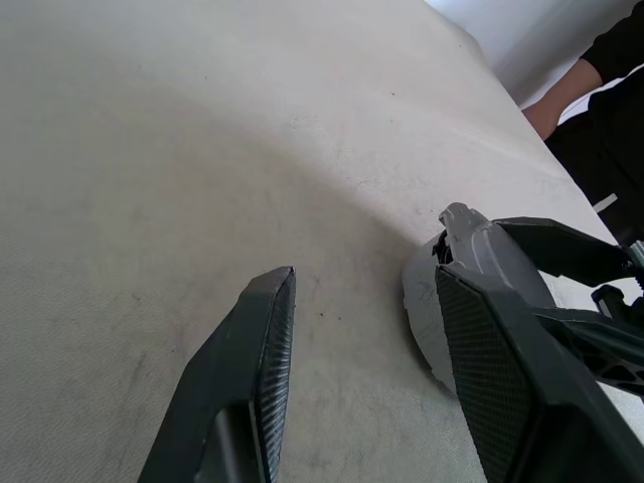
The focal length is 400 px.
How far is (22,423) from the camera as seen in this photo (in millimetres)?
87

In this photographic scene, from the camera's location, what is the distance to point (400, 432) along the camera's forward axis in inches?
6.02

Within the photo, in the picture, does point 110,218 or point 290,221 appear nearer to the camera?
point 110,218

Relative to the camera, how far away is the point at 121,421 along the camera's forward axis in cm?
9.9

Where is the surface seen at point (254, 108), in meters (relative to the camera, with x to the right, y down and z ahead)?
(-0.036, -0.073, 0.211)

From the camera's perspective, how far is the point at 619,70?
0.757 metres

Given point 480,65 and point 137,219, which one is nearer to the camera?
point 137,219

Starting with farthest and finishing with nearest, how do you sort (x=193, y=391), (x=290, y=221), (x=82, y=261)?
(x=290, y=221), (x=82, y=261), (x=193, y=391)

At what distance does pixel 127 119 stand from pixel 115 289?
0.075 meters

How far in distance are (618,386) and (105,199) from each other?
205 millimetres

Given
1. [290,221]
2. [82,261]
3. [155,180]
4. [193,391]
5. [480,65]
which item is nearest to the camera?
[193,391]

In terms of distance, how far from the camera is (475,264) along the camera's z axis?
0.175 m

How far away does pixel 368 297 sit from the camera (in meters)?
0.185

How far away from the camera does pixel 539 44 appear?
2.677 feet

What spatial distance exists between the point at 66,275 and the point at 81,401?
0.117 feet

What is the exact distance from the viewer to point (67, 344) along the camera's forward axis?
0.101 meters

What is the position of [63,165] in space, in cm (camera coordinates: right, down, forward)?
(-8.4, -2.6, 12.8)

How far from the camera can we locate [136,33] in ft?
0.612

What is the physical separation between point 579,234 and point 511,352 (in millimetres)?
174

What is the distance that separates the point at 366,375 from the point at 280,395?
0.082 m

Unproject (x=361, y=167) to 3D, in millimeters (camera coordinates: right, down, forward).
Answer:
(25, -48, 246)

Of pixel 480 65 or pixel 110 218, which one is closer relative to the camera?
pixel 110 218
